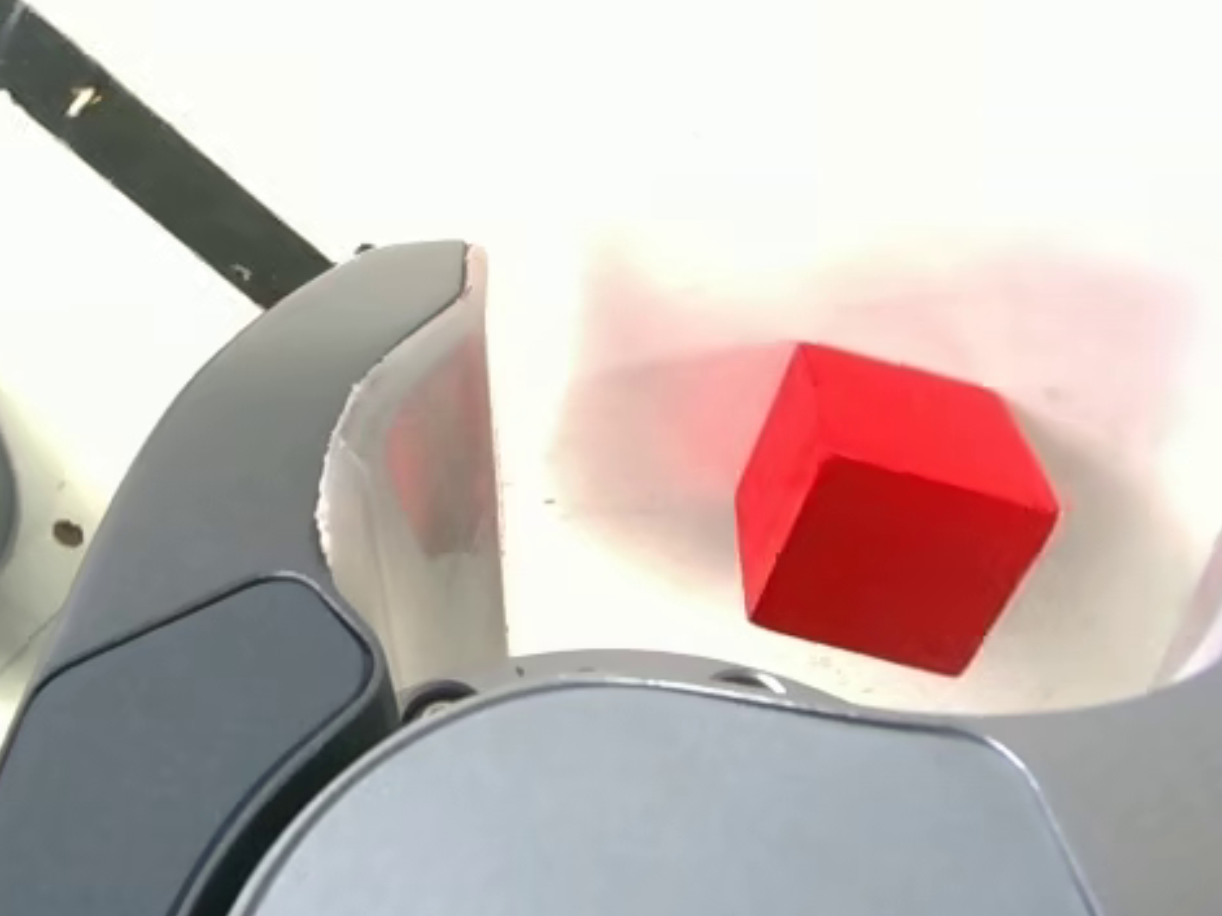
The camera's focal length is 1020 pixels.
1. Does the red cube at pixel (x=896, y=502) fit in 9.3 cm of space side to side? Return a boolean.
true
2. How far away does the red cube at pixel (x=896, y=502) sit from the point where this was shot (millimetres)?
It's roughly 170 mm from the lens.
